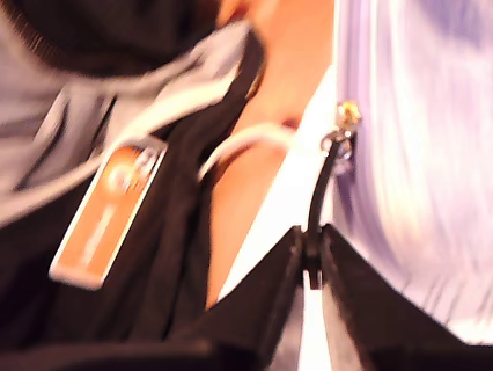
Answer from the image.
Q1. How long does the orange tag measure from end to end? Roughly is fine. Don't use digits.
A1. Ten centimetres.

